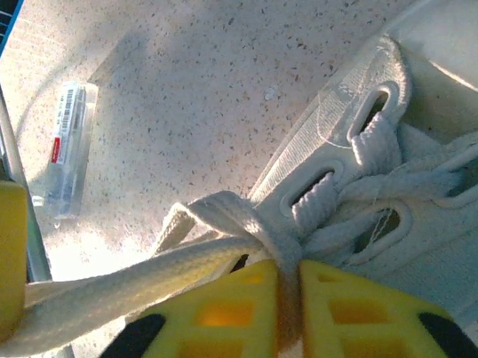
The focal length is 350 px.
Would cropping away the left half of the photo leave the shoe at (443, 154) in it?
yes
Suppose someone at the camera is told the flat white-and-red packet at (67, 145) is leftward of the shoe at (443, 154). Were they told the truth?
yes
Suppose someone nudged the flat white-and-red packet at (67, 145) closer to the gripper. In the camera's view, would it shift right or left?
right
